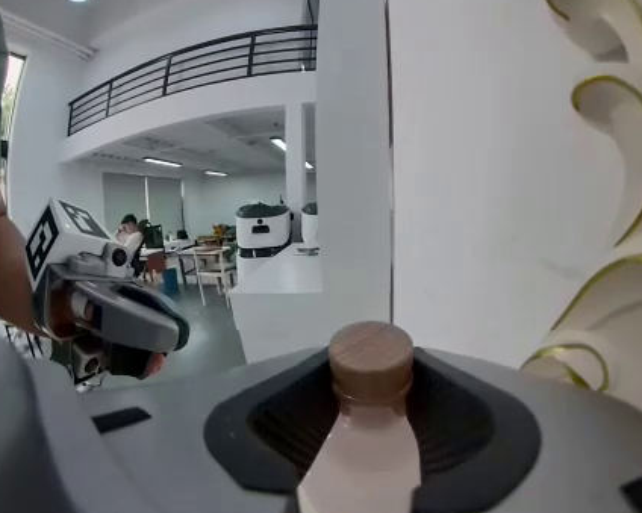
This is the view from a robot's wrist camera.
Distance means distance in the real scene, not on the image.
The spot at pixel (373, 156) and the spot at pixel (247, 106) are 3001 mm apart.
The actual distance between the spot at pixel (259, 258) and the spot at pixel (577, 209) is close to 2412 mm.
In this photo, of the spot at pixel (461, 261) and the spot at pixel (577, 209), the one closer to the camera is the spot at pixel (577, 209).
Along the camera's viewing axis, the spot at pixel (247, 106) is 2815 mm out.
The picture puts the spot at pixel (479, 295) at a depth of 220 mm.
The z-distance from the camera to the spot at pixel (296, 73) is 2615 mm.
